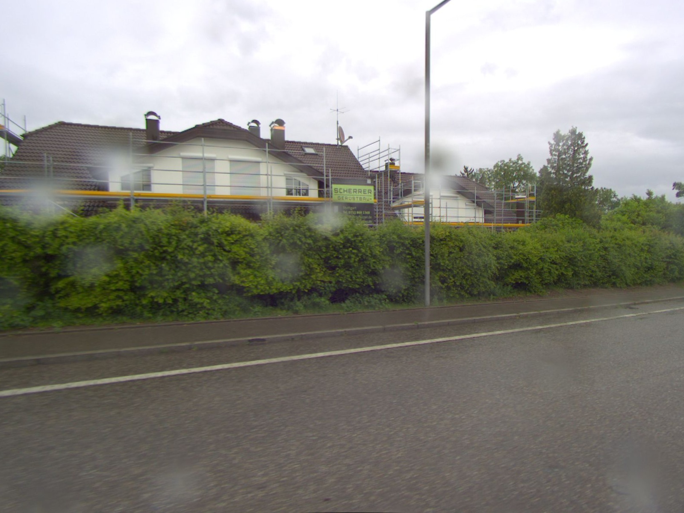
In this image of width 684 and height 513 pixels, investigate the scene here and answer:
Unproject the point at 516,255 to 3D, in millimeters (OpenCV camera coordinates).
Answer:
(6344, -20, 15107)

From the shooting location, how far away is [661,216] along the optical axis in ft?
84.7

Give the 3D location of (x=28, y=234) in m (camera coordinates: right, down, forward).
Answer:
(-5.56, -0.36, 7.66)

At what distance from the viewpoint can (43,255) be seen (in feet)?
27.3

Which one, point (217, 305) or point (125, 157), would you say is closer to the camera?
point (217, 305)

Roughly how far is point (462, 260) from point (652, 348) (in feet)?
21.4

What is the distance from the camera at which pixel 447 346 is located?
43.3 ft

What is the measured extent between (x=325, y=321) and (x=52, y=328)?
231 inches

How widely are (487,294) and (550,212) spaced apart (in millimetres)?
9181

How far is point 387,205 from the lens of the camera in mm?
21641

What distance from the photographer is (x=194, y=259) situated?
9044mm

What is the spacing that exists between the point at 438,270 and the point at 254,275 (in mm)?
5860

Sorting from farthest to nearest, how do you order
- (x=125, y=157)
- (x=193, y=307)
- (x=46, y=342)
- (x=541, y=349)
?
(x=125, y=157)
(x=193, y=307)
(x=46, y=342)
(x=541, y=349)

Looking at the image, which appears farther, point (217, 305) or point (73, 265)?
point (217, 305)

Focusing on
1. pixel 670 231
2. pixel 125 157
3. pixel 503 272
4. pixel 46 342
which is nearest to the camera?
pixel 46 342

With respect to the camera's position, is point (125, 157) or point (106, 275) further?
point (125, 157)

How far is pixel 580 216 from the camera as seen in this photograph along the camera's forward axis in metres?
20.9

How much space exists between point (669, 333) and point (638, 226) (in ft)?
60.2

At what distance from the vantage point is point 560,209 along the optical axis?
20.6 metres

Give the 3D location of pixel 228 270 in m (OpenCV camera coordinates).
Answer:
(-2.60, 0.32, 9.73)

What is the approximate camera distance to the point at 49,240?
7794mm

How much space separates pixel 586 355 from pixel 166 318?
311 inches

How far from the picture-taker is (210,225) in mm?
8980
